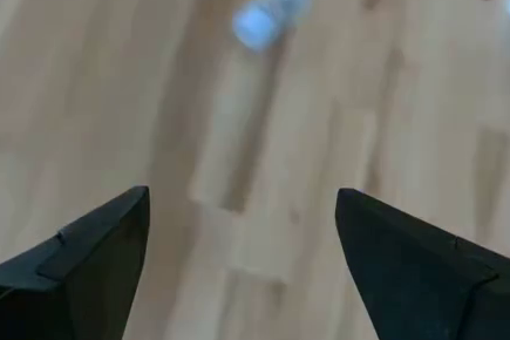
Does a 6 centimetres opening suffice to grasp the white cap @ (x=256, y=26) across its width? Write 1 for yes and 0 for no.
1
What is the Euclidean distance between the white cap @ (x=256, y=26) and the small white-capped bottle @ (x=279, y=4)? Report lengths in centimetres. Just the number.
2.7
